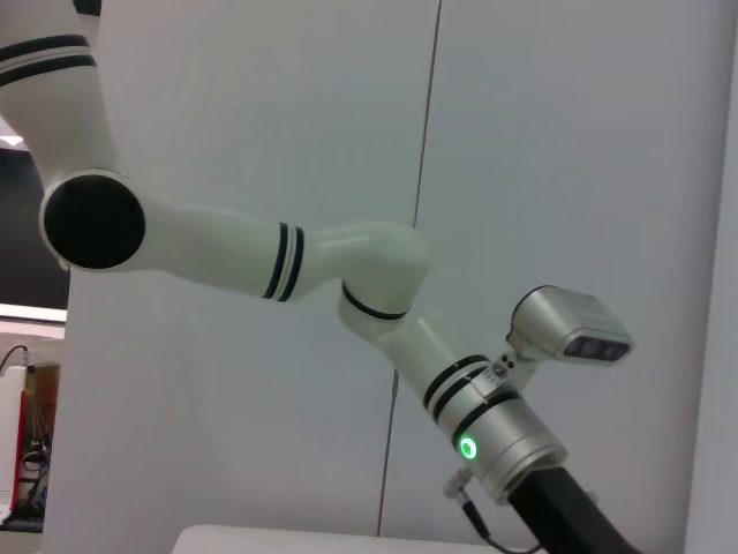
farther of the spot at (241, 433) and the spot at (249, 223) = The spot at (241, 433)
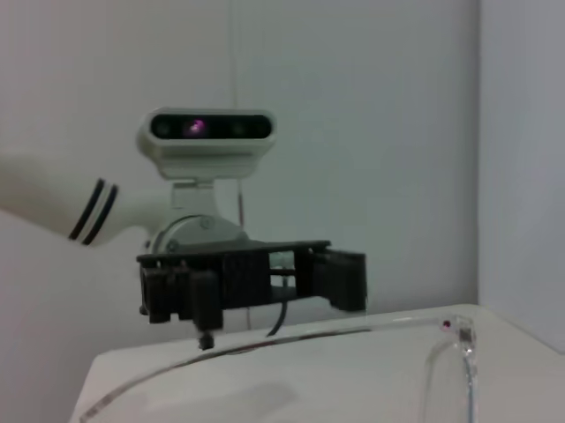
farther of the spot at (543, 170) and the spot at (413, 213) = The spot at (413, 213)
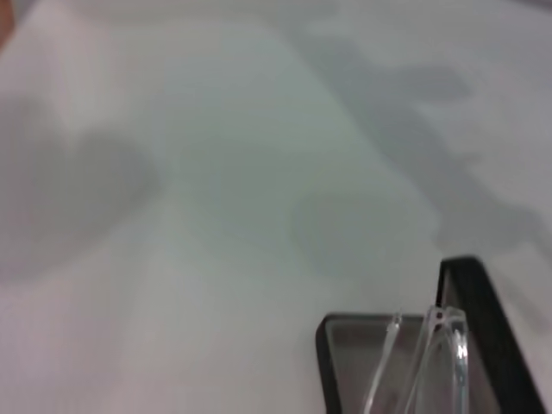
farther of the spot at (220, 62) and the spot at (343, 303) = The spot at (220, 62)
